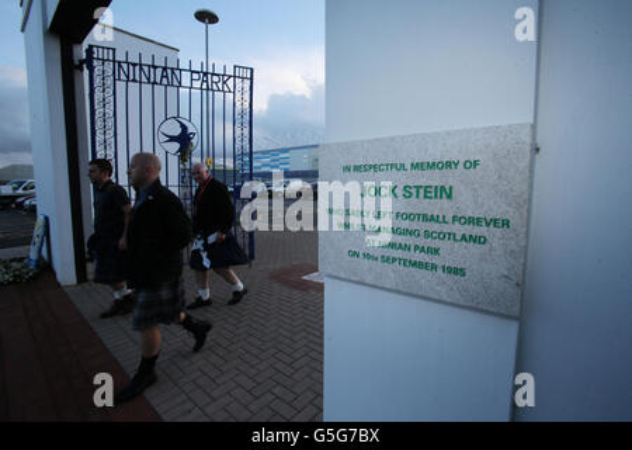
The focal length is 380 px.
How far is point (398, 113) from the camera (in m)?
1.438
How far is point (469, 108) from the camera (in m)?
1.306
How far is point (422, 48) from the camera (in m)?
1.374
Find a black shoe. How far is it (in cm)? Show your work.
Location: (135, 387)
Edge pixels: (114, 402), (155, 373)
Apparent size = sqrt((155 - 114)^2 + (402 - 373)^2) = 50 px
Physical size: about 28.8 cm
Depth = focal length * physical size / apparent size = 380 * 28.8 / 50 = 218.9 cm
